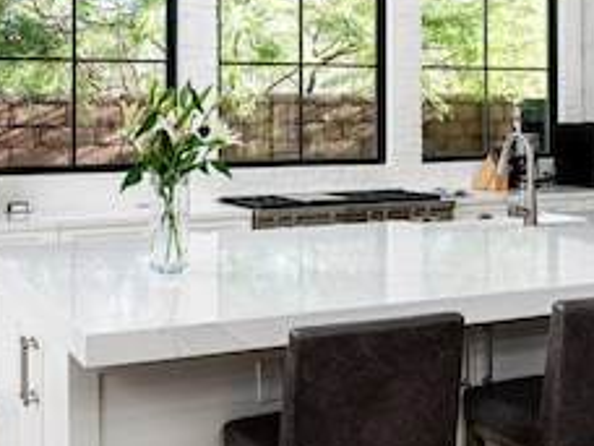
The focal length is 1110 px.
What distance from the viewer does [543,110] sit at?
6.92m

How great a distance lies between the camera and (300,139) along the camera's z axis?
6.29 m

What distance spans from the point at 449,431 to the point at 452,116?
4.33 metres

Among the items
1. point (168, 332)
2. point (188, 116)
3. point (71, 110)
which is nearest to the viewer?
point (168, 332)

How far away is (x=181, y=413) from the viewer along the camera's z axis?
9.23ft

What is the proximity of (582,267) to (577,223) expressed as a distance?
1055 mm

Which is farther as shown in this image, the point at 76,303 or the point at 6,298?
the point at 6,298

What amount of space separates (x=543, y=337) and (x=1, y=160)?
131 inches

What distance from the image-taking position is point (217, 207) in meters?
5.71

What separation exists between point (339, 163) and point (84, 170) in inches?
54.7

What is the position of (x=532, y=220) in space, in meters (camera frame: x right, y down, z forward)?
(0.83, 0.00, 3.88)

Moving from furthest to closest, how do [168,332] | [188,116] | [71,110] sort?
[71,110] > [188,116] > [168,332]

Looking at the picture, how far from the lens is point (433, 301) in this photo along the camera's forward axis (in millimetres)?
2628

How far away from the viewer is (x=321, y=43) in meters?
6.28

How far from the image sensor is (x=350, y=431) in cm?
243

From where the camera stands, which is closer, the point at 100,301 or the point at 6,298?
the point at 100,301

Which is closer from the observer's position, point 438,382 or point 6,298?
point 438,382

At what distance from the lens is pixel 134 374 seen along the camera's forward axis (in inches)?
108

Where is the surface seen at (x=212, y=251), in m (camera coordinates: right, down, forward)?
(-0.24, 0.08, 3.45)

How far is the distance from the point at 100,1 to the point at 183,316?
3.63m

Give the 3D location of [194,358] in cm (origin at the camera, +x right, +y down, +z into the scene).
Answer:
(-23, 31, 273)

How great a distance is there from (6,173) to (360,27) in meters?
2.06

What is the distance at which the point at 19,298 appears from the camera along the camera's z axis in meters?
3.13
